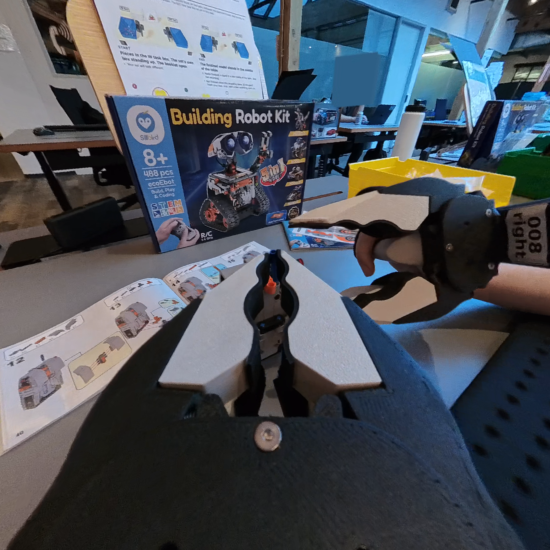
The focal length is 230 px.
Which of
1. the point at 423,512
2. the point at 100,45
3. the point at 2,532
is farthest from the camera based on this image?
the point at 100,45

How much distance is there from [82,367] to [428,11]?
8029mm

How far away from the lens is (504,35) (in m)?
4.905

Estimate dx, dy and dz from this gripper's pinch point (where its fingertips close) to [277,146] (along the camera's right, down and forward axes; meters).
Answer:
(0.005, -0.219, 0.268)

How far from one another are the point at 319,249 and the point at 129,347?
332 mm

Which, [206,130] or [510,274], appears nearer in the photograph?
[510,274]

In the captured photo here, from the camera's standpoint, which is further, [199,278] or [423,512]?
[199,278]

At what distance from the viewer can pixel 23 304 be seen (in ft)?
1.004

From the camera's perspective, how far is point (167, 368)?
6.8 centimetres

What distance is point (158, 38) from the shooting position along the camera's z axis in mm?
379

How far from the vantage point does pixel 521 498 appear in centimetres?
14.7

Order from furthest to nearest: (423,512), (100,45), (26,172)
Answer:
(26,172) → (100,45) → (423,512)

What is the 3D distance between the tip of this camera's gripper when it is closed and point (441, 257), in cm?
12.7

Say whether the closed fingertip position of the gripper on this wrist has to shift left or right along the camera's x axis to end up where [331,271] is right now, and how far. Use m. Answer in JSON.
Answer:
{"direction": "right", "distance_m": 0.093}

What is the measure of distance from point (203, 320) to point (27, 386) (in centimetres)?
26.0

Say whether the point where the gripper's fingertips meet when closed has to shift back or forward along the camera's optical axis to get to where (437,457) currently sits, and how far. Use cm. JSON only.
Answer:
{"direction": "back", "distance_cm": 10.3}

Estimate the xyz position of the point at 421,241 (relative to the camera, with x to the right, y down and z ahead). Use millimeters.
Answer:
(118, -27, 186)

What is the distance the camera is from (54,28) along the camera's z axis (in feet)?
9.377

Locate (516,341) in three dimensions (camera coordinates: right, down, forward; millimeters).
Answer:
(263, 72, 252)

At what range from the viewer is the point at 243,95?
0.489 metres

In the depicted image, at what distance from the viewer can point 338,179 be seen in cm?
85.0

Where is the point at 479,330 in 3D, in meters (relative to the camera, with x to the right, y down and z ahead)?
(0.252, 0.068, 0.285)

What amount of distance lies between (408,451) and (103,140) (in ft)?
5.694

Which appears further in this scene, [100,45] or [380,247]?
[100,45]

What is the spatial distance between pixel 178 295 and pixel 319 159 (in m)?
2.604

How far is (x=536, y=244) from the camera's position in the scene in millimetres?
152

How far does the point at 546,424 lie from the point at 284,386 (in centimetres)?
20.9
